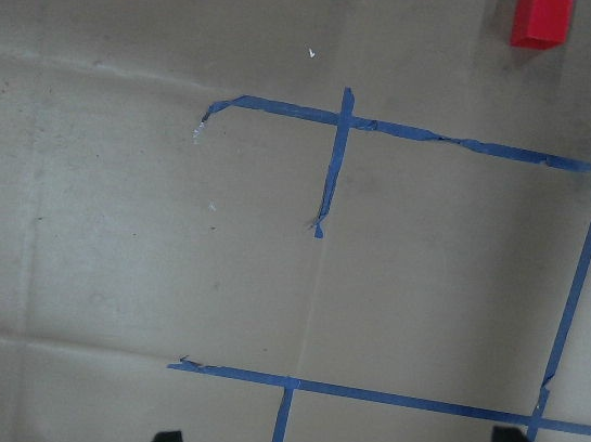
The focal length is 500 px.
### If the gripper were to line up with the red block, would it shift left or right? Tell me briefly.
Right, no doubt.

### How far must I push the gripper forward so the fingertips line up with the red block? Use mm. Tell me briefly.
248 millimeters along the approach axis.

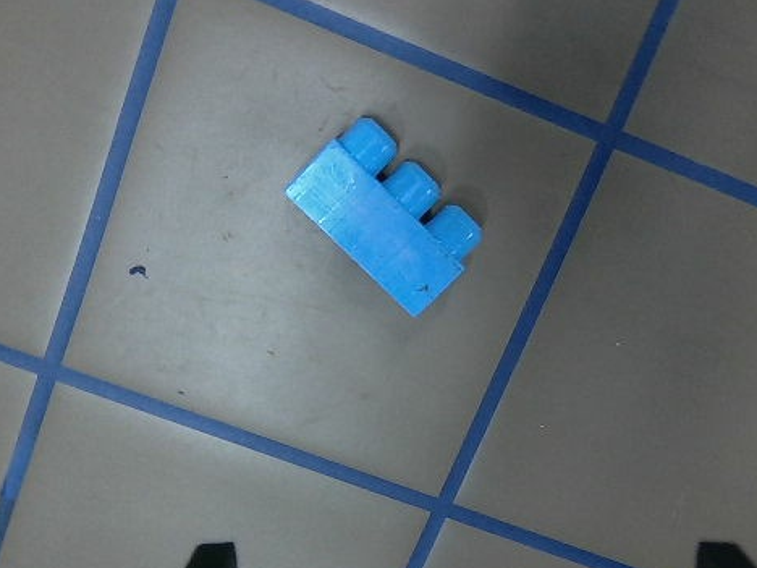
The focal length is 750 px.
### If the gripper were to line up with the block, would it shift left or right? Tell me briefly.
Left, no doubt.

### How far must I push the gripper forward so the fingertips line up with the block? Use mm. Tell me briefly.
233 millimeters along the approach axis.

